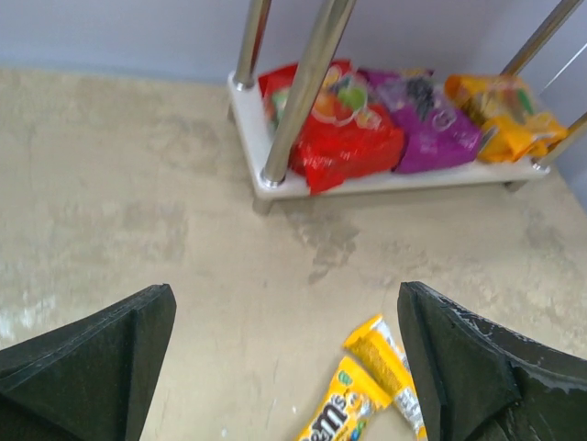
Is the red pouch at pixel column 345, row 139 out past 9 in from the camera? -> yep
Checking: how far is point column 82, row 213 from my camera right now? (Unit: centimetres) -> 44.2 cm or so.
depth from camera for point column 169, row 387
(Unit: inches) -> It's about 14.7 in away.
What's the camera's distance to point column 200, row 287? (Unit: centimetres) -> That's 43.3 cm.
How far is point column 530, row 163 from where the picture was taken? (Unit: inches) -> Looks like 24.3 in.
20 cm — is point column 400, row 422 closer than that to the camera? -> nope
